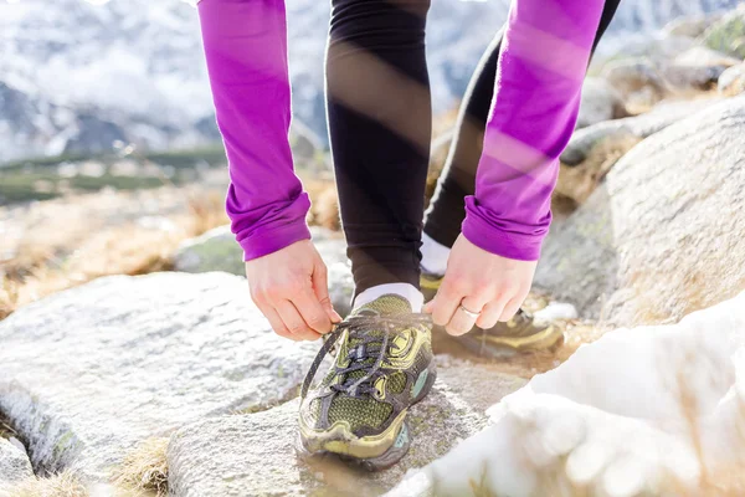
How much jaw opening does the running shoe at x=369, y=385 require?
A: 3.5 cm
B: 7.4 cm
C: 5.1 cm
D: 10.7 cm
D
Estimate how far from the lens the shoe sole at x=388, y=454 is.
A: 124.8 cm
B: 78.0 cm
B
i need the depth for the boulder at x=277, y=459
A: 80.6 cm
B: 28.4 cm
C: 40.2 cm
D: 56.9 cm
A
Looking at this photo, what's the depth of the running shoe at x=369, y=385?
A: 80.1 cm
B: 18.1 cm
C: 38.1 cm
A
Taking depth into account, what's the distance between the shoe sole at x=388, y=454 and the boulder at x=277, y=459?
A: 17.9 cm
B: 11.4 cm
B
